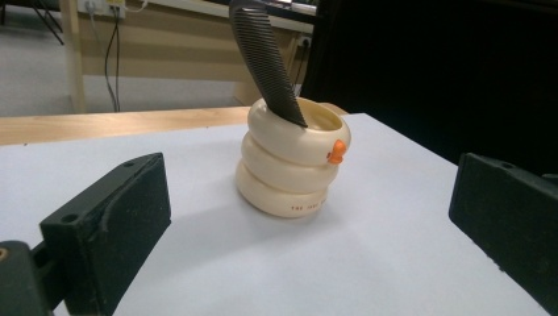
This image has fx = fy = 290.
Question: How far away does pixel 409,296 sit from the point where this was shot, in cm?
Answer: 25.0 centimetres

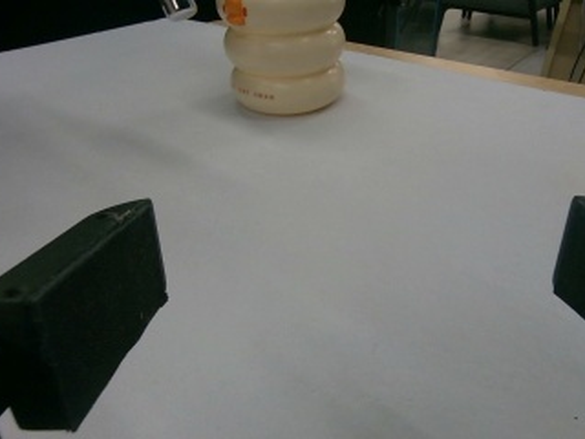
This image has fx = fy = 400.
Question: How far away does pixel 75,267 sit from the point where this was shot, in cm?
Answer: 6.5 centimetres

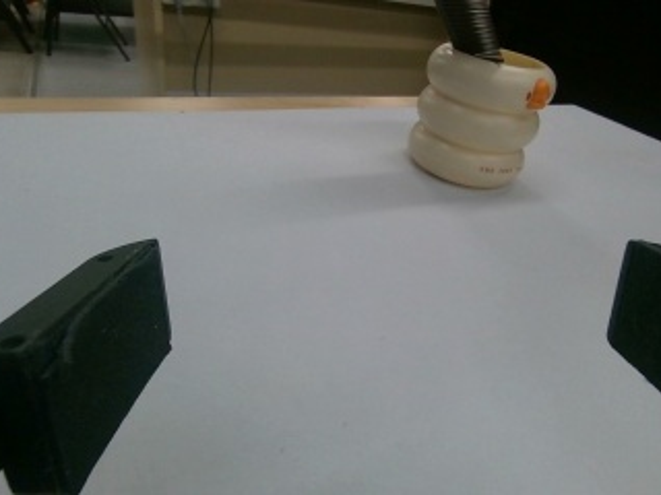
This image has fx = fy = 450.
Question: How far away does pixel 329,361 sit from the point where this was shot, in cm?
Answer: 20.5 centimetres

